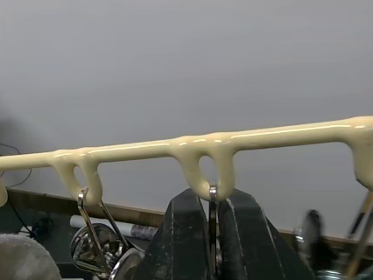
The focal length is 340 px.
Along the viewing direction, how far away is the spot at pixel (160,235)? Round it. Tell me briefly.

Around 7 centimeters.

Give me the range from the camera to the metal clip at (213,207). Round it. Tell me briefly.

9 centimeters, roughly.

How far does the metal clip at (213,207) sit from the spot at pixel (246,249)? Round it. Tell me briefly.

~2 centimeters

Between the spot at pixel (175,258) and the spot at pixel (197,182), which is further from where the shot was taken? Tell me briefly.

The spot at pixel (197,182) sits farther back.

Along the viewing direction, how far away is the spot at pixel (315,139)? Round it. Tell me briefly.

Maybe 8 centimeters.

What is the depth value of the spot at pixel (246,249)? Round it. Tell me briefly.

About 7 centimeters.

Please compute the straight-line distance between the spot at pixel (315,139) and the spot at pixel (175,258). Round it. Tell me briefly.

I get 4 centimeters.

